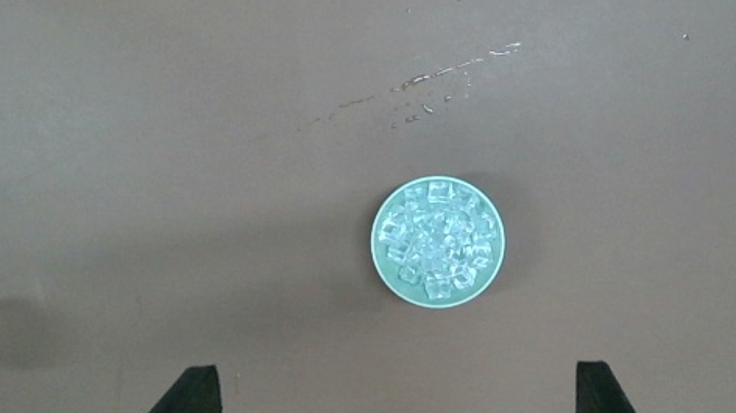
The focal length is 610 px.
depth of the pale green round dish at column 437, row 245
0.627 m.

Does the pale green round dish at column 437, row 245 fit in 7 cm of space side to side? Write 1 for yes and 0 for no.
0

